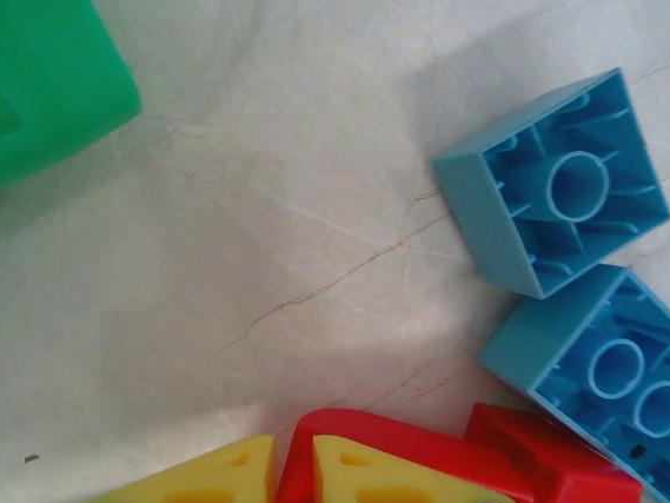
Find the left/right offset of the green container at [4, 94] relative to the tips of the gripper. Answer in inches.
Left: 1.4 inches.
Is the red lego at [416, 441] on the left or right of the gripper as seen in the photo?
Right.
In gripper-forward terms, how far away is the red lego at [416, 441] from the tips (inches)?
0.3 inches.
